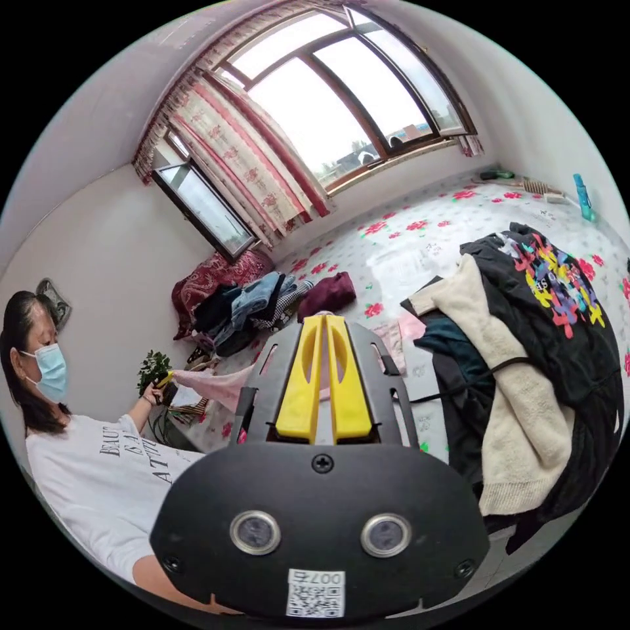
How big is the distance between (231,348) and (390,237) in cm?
129.7

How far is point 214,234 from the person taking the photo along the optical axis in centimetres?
163.9

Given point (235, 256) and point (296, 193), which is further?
point (235, 256)

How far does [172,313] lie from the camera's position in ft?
5.288

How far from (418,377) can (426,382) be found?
2.9 cm

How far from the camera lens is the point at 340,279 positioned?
2.930ft

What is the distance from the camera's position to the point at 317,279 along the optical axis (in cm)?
122.8

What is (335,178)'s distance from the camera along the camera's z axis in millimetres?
1505

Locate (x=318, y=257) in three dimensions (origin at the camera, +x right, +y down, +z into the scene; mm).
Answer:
(19, -547, 1520)

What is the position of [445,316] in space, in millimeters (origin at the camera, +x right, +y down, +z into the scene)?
(390, -15, 477)

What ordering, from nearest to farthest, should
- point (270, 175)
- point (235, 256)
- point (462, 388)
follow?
point (462, 388) → point (270, 175) → point (235, 256)

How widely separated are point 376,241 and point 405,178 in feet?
2.532

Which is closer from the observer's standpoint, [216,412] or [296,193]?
[216,412]

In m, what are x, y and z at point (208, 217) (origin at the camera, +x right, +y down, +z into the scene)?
(-1.212, -1.164, 1.665)

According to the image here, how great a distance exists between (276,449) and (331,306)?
0.800 meters

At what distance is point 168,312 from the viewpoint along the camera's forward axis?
156.7 cm

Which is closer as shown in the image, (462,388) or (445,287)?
(462,388)

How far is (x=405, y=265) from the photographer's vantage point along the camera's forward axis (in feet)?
2.566

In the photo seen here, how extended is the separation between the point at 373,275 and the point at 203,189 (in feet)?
7.321

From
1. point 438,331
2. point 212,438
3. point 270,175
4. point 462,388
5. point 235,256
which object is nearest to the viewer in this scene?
point 462,388

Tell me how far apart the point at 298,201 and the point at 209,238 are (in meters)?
0.998

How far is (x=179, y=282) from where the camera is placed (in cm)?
166.3

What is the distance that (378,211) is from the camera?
141.9cm
